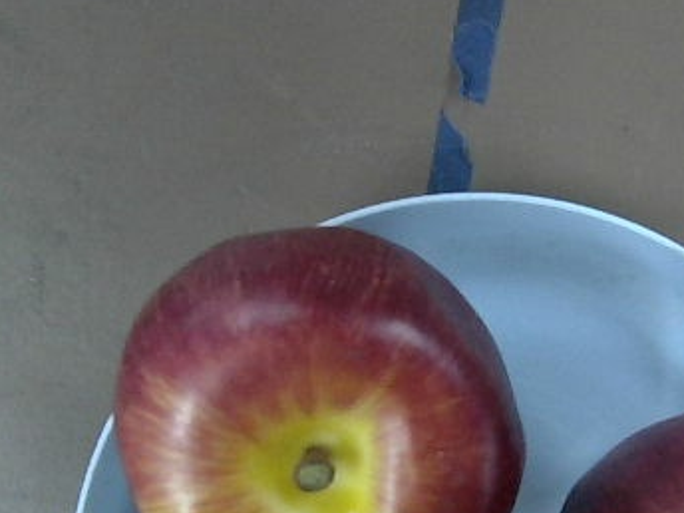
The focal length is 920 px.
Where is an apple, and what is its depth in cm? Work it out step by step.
Position in the image: (315, 404)
Edges: (139, 509), (476, 312)
Size in the image = sqrt((476 - 139)^2 + (509 - 312)^2) = 390 px
Physical size: about 6.6 cm
Depth = focal length * physical size / size in the image = 920 * 6.6 / 390 = 15.6 cm
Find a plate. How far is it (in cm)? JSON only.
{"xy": [623, 335], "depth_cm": 21.4}
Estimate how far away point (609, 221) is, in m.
0.197
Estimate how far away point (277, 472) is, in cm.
15.1
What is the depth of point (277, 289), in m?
0.152
